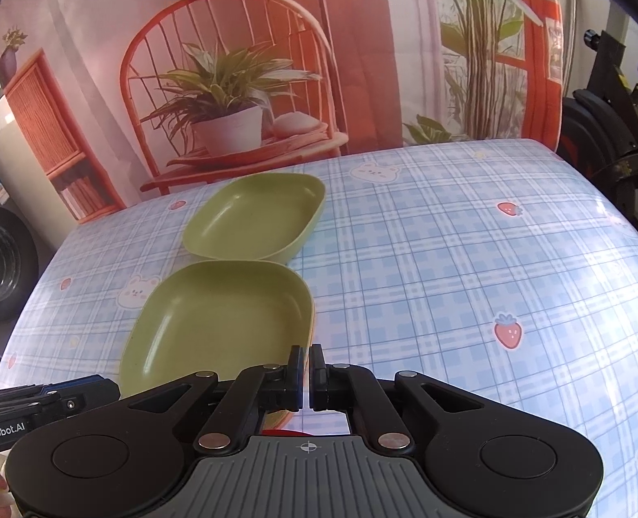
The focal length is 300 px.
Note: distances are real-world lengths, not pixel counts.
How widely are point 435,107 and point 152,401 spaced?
2.078 feet

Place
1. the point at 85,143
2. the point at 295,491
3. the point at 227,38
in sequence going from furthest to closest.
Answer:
the point at 85,143, the point at 227,38, the point at 295,491

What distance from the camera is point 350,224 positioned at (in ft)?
1.044

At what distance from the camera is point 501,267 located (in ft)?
0.800

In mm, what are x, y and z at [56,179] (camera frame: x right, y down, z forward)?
(-659, -218, 542)

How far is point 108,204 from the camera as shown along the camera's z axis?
0.621 m

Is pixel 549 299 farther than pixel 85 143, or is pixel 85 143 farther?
pixel 85 143

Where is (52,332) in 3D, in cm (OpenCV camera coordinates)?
(-36.1, 9.2, 28.9)

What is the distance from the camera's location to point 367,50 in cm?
44.4

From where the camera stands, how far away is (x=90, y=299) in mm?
320

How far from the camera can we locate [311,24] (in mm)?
403

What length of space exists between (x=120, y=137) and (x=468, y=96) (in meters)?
0.718

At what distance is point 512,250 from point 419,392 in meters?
0.244

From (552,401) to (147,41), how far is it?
718mm

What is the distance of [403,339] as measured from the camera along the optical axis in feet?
0.717

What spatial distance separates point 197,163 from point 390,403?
631 mm

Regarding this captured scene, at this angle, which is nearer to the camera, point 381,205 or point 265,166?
point 381,205

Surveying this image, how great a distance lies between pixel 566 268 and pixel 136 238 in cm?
53.6

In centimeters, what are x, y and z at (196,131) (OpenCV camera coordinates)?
(-23.6, -25.6, 53.2)

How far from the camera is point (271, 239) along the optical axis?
32.2 centimetres

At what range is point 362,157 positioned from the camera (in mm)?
428

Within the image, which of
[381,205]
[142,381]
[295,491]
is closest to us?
[295,491]

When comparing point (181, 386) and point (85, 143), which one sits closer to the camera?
point (181, 386)
